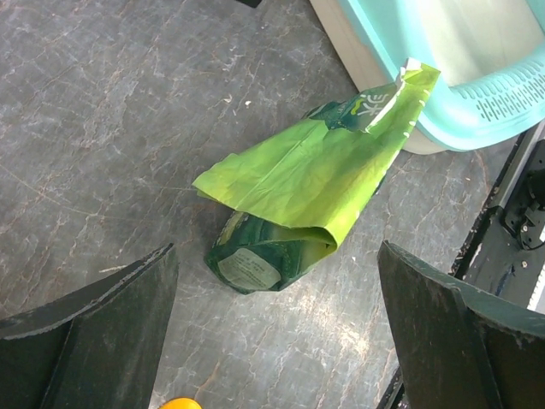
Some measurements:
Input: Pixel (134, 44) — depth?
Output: Roughly 43 centimetres from the viewpoint.
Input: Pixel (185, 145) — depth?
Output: Roughly 42 centimetres from the viewpoint.
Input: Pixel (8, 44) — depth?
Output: Roughly 39 centimetres from the viewpoint.
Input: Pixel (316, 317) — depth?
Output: Roughly 42 centimetres from the viewpoint.
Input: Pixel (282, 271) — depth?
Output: Roughly 30 centimetres from the viewpoint.
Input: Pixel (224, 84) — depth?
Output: Roughly 46 centimetres from the viewpoint.
